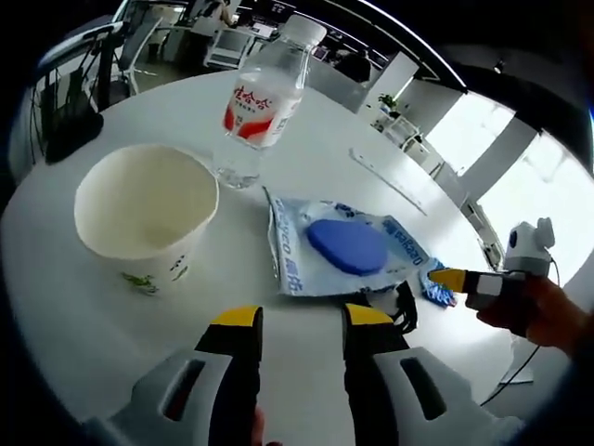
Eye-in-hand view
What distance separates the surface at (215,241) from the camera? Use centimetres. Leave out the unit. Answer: 15.1
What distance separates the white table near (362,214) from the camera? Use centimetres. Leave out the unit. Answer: 26.7
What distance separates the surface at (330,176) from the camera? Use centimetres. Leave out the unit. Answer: 31.0
